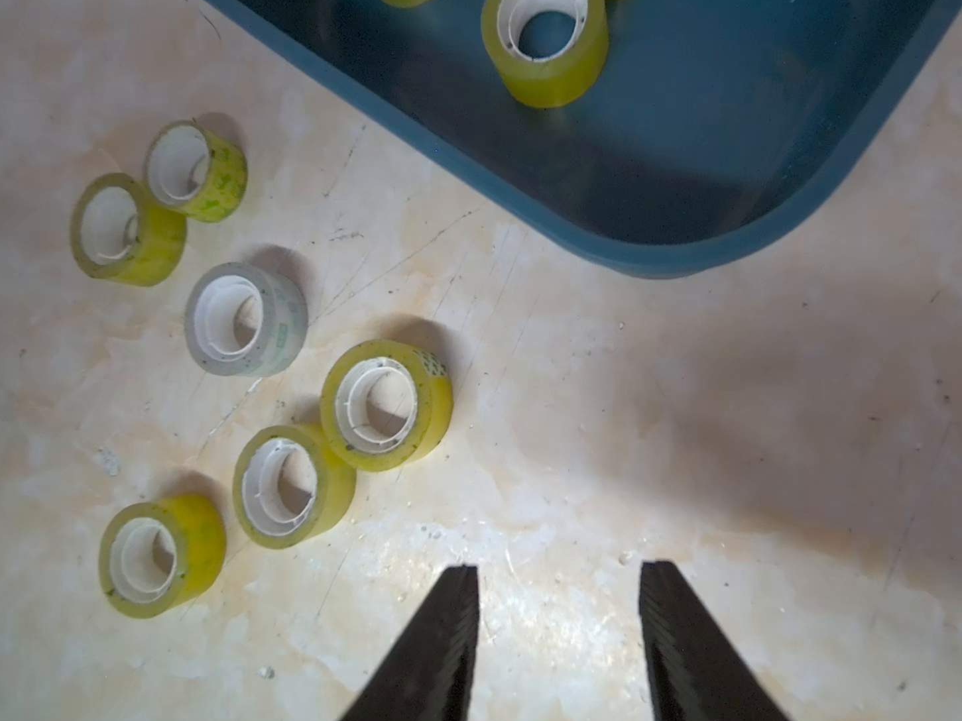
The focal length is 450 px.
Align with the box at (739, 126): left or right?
right
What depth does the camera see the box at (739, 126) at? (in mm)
172 millimetres
